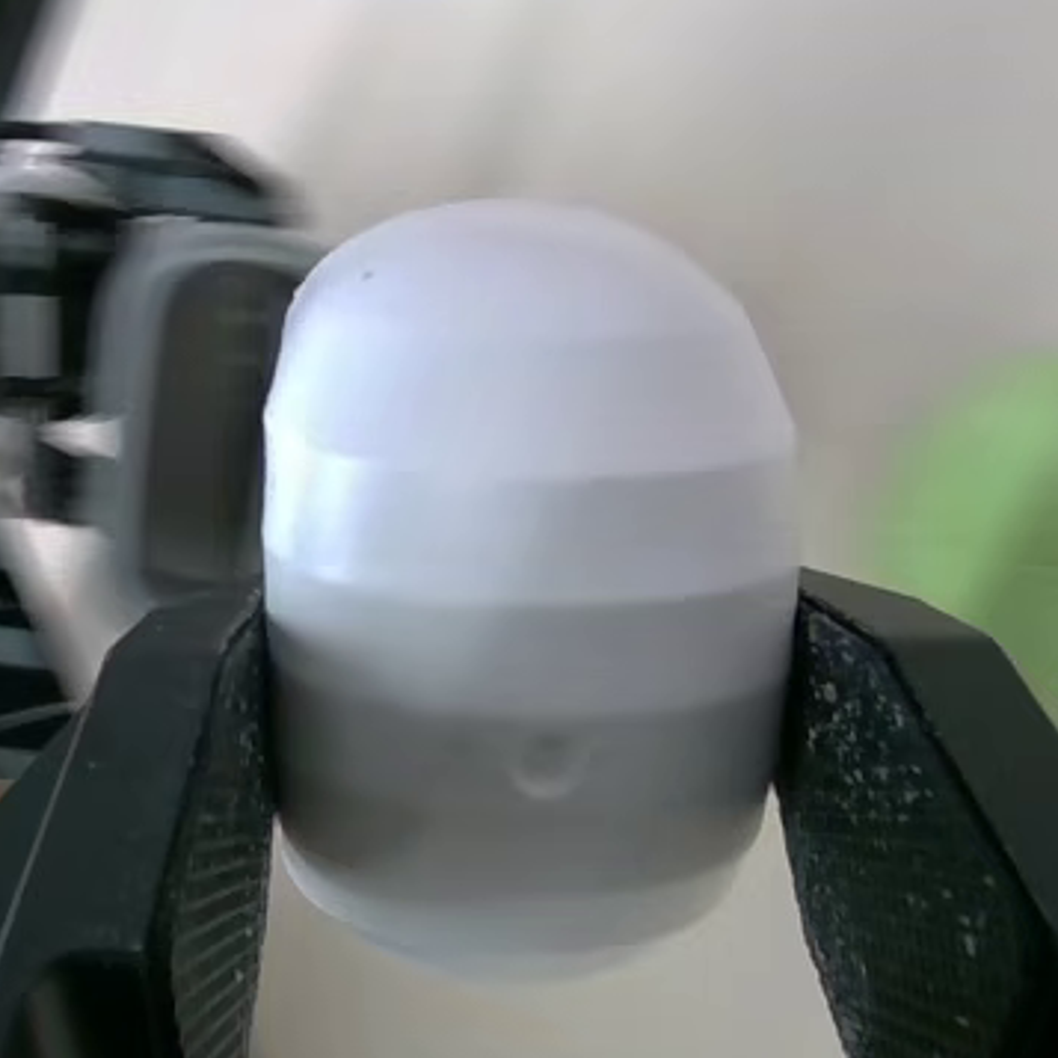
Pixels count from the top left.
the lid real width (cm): 4.0
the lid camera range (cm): 7.9
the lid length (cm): 5.9
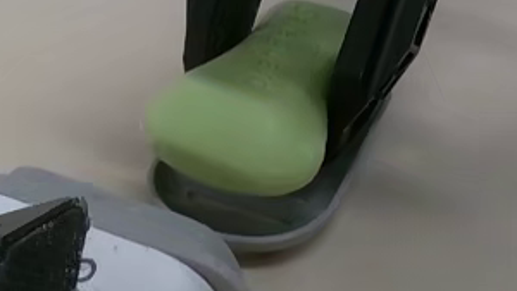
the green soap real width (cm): 3.8
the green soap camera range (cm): 16.8
